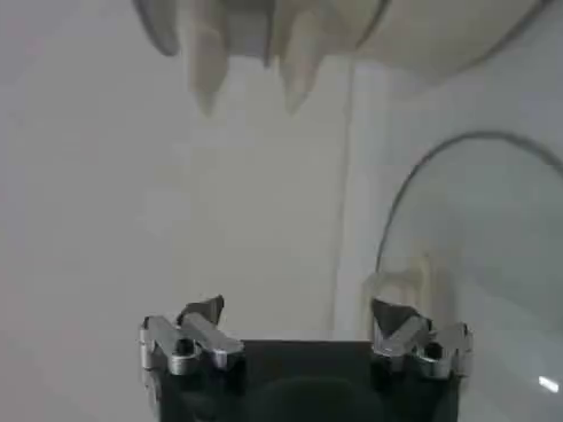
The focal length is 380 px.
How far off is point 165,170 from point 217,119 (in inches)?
4.17

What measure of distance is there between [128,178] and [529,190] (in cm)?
49.6

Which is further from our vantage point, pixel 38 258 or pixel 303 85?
pixel 38 258

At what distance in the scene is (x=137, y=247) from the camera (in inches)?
22.15

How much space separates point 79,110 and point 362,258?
1.450 feet

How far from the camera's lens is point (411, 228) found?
13.97 inches

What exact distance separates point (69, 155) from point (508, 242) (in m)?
0.547

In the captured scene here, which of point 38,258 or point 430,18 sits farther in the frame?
point 38,258

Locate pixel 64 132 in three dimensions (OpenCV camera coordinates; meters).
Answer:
(-0.307, -0.111, 0.532)

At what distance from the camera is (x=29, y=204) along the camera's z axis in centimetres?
53.8

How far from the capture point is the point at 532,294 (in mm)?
210

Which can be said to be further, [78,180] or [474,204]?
[78,180]

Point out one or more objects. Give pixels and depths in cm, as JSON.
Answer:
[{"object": "lid handle", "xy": [411, 281], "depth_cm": 34.4}]

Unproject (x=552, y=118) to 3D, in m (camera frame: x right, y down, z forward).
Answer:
(0.143, -0.049, 0.198)

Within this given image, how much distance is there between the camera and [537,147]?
207mm

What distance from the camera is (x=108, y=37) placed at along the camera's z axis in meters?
0.524

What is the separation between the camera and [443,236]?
30.1 cm

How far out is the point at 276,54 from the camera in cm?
23.2
